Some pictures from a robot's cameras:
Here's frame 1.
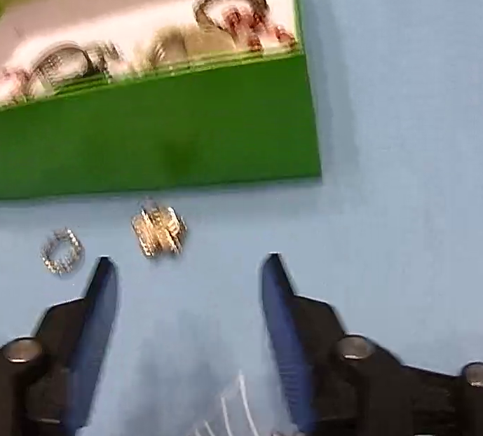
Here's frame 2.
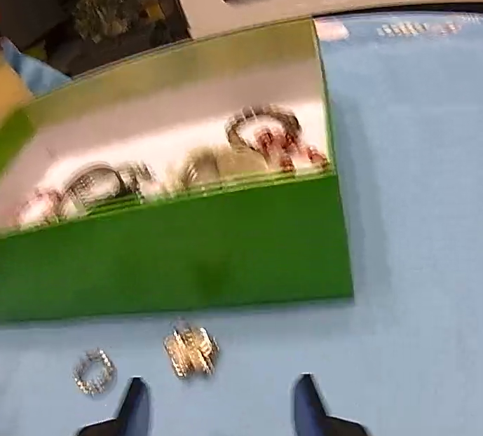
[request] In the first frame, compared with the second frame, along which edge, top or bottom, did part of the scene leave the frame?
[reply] top
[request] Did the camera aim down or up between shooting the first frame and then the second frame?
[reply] up
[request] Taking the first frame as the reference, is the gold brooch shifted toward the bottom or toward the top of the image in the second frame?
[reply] toward the bottom
